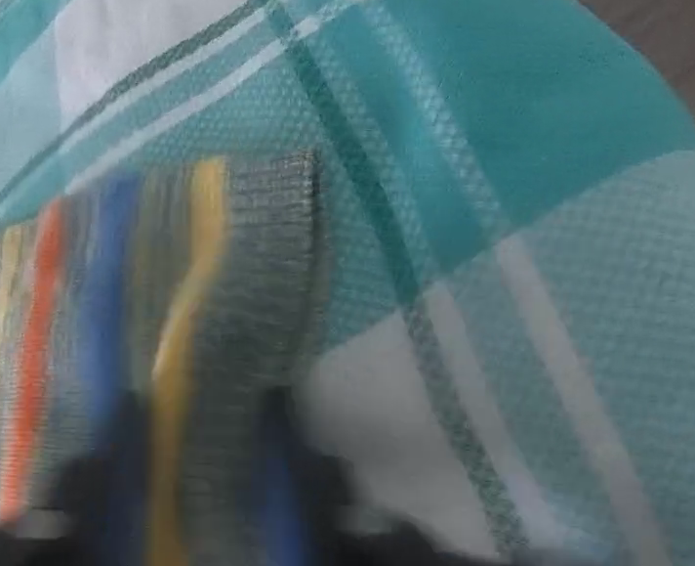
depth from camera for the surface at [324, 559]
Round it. 3 in.
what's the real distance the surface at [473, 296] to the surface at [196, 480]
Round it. 2 in.
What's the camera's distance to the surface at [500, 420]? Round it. 3 in.
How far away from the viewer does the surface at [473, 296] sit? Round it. 4 in.
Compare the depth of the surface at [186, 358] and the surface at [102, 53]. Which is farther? The surface at [102, 53].
